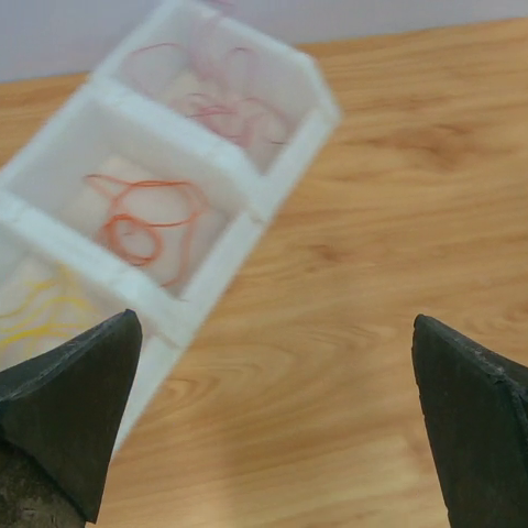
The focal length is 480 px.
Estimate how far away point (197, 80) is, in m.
0.473
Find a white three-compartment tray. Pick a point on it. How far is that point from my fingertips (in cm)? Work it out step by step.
Where the fingertips would meet: at (273, 324), depth ≈ 14.9 cm
White three-compartment tray: at (119, 132), depth ≈ 40.6 cm
Forward = object depth − fingertip depth = 40.6 − 14.9 = 25.7 cm
Right of the fingertips ≈ -13.5 cm
Down from the fingertips ≈ -13.4 cm
Total distance = √(forward² + right² + down²) = √(25.7² + (-13.5)² + (-13.4)²) = 32.0 cm
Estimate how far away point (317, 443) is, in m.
0.371
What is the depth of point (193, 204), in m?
0.431
